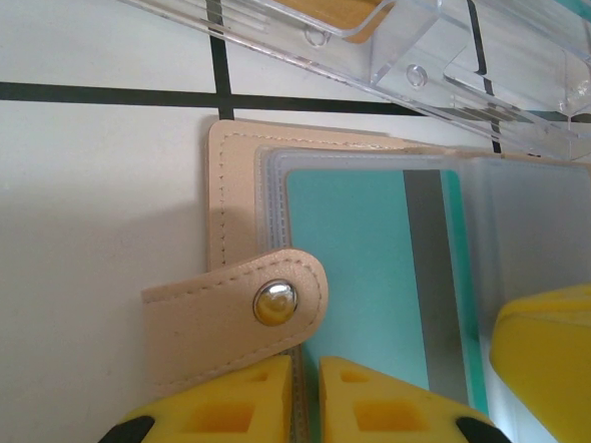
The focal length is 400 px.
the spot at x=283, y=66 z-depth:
112 millimeters.
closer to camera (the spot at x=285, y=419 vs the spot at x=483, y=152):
The spot at x=285, y=419.
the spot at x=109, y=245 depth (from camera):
87 millimeters.
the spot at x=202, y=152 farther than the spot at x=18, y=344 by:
21 millimeters.
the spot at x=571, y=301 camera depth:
97 millimeters.
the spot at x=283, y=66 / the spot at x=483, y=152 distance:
77 millimeters.
